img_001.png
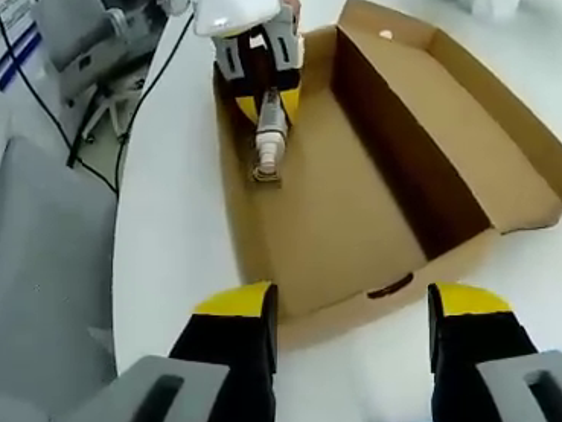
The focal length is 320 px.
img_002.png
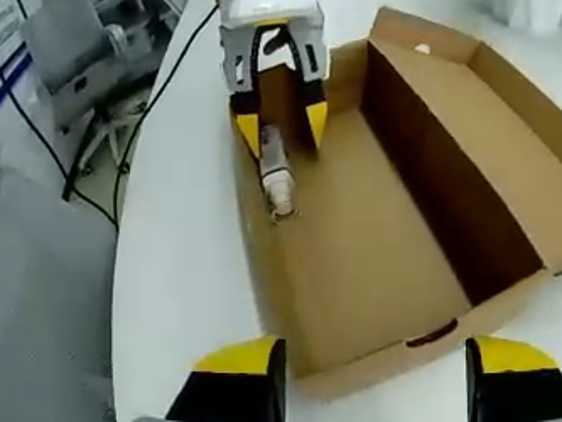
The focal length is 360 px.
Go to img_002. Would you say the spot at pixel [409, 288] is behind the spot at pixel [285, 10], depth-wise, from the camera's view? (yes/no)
Yes.

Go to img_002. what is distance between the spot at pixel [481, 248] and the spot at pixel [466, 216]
Around 2.8 centimetres.

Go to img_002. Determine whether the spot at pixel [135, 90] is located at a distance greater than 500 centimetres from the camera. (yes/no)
No.

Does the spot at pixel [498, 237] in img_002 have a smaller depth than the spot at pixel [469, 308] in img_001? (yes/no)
No.

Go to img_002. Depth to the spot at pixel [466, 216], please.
Around 24.0 centimetres.

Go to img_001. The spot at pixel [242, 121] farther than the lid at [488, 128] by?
Around 9.9 centimetres.

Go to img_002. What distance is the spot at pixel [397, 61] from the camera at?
Around 31.3 centimetres.

